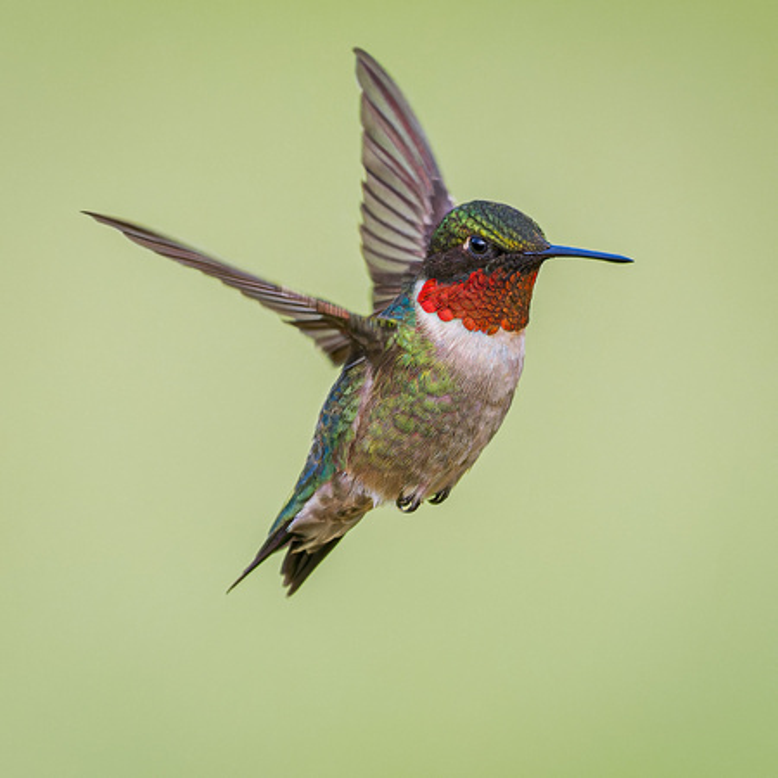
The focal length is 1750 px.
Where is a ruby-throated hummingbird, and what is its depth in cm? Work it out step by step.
Position in the image: (405, 341)
Endpoints: (296, 590), (400, 92)
Apparent span = sqrt((400 - 296)^2 + (590 - 92)^2) = 509 px
Physical span: about 7.0 cm
Distance = focal length * physical span / apparent span = 1750 * 7.0 / 509 = 24.1 cm
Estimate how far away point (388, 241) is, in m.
0.276
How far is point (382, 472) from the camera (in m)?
0.244
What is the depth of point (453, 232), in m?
0.231
